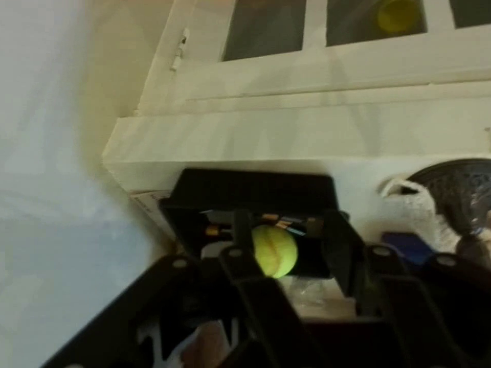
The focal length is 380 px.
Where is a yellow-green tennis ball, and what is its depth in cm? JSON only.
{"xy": [275, 247], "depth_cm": 40.3}
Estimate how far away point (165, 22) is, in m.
0.536
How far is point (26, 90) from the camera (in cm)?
30.6
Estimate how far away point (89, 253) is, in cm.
37.8
